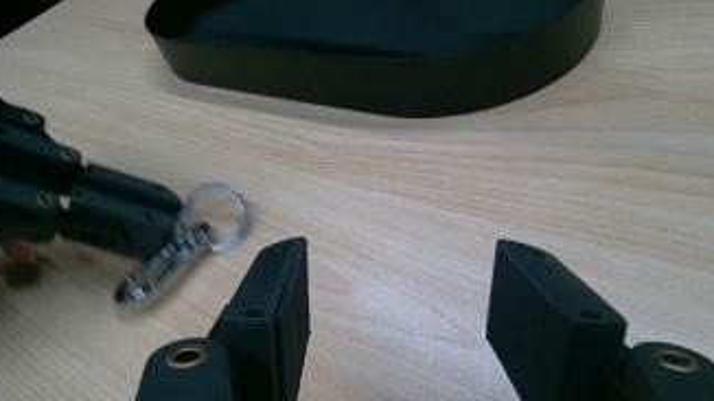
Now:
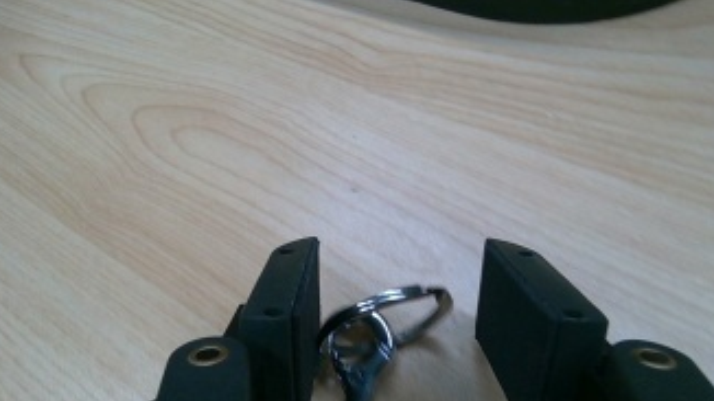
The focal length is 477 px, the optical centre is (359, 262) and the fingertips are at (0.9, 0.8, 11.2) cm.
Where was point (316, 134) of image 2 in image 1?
[273, 206]
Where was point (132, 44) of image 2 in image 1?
[152, 158]
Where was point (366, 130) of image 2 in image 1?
[307, 200]
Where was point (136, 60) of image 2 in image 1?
[154, 168]
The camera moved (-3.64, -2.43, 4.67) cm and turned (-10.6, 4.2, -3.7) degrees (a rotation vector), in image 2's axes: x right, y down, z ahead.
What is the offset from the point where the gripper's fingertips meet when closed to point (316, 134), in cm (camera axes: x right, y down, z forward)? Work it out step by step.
Same point in image 1: (273, 206)
Lens distortion: small
Corrected for the turn = (273, 206) rotated by (10.6, -4.2, 3.7) degrees = (239, 105)
Parallax in x = 239 - 316 = -77 px
Pixels from centre = 239 - 359 = -120 px
Depth = (focal length * move right - pixels from centre * move ahead) / parallax = (477 * (-3.64) - (-120) * 4.67) / (-77) = (-1736.28 - (-560.4)) / (-77) = -1175.88 / (-77) = 15.3 cm
Right of the camera = (x - centre x) * depth / focal length = (316 - 359) * 15.3 / 477 = -1.4 cm
Down from the camera = (y - centre y) * depth / focal length = (134 - 262) * 15.3 / 477 = -4.1 cm
From the fingertips = (right, down, depth) - fingertips = (-1.4, -4.1, 15.3) - (0.9, 0.8, 11.2) = (-2.3, -4.9, 4.1) cm
Is that point where the fingertips would close? no
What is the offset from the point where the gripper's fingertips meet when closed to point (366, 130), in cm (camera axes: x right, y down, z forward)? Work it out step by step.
Same point in image 1: (307, 200)
Lens distortion: small
Corrected for the turn = (307, 200) rotated by (10.6, -4.2, 3.7) degrees = (275, 101)
Parallax in x = 275 - 366 = -91 px
Pixels from centre = 275 - 359 = -84 px
Depth = (focal length * move right - pixels from centre * move ahead) / parallax = (477 * (-3.64) - (-84) * 4.67) / (-91) = (-1736.28 - (-392.28)) / (-91) = -1344 / (-91) = 14.8 cm
Right of the camera = (x - centre x) * depth / focal length = (366 - 359) * 14.8 / 477 = 0.2 cm
Down from the camera = (y - centre y) * depth / focal length = (130 - 262) * 14.8 / 477 = -4.1 cm
From the fingertips = (right, down, depth) - fingertips = (0.2, -4.1, 14.8) - (0.9, 0.8, 11.2) = (-0.7, -4.9, 3.6) cm
Is that point where the fingertips would close? no
